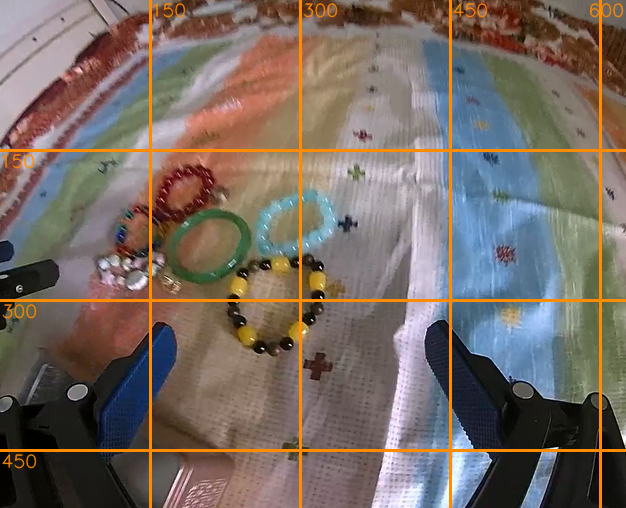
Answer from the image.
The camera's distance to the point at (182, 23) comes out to 65.1 centimetres.
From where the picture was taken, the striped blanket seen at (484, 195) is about 25.5 centimetres away.
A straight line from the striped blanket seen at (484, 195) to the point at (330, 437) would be 23.9 centimetres long.
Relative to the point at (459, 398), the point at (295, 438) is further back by 8.7 centimetres.
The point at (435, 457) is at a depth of 15.3 centimetres.
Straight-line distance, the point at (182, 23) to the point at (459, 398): 99.6 centimetres.
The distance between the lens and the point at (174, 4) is 71.2 centimetres.
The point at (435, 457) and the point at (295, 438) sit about 8.9 centimetres from each other.
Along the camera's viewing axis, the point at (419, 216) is 25.1 centimetres out.
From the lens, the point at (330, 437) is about 16.7 centimetres away.
